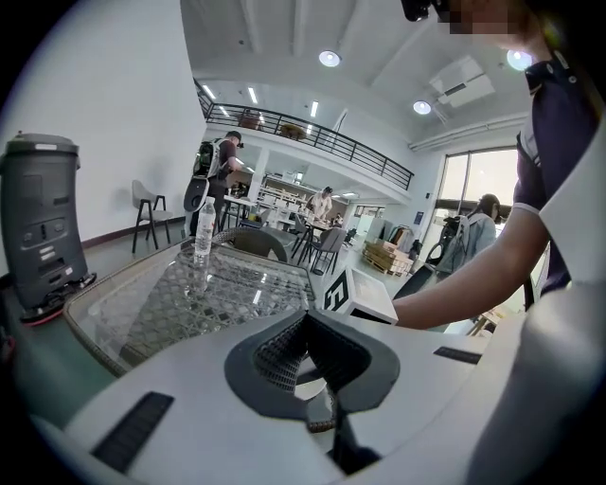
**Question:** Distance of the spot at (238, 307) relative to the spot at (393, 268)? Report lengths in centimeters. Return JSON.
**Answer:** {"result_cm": 390.3}

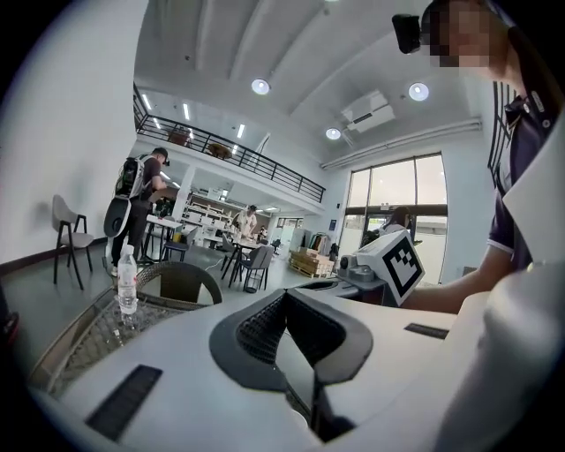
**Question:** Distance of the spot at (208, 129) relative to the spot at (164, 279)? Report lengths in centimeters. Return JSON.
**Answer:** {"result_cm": 781.2}

